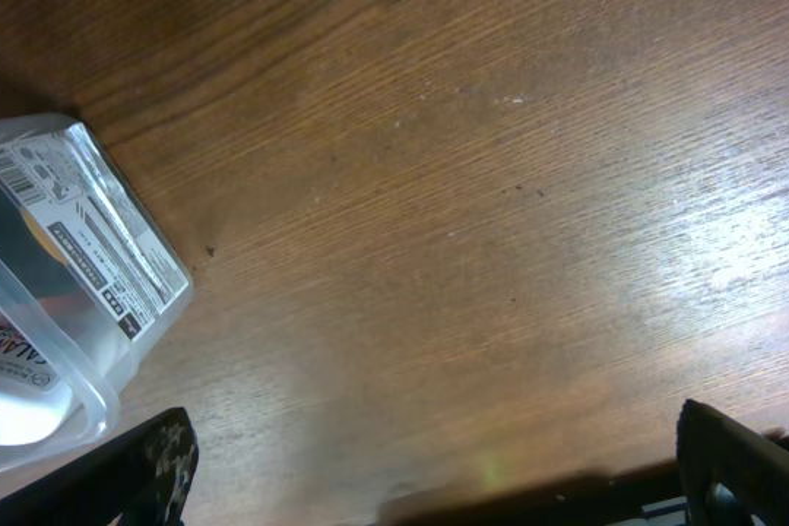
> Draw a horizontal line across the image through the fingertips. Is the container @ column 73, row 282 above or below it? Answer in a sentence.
In the image, the container @ column 73, row 282 is above the fingertips.
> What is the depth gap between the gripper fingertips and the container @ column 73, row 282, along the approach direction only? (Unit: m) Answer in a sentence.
Looking down the gripper's axis, the fingertips are behind the container @ column 73, row 282 by 0.094 meters.
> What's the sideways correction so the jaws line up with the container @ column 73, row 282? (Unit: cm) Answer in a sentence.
Compared with the fingertips, the container @ column 73, row 282 sits off to the side by 13.8 centimeters left.
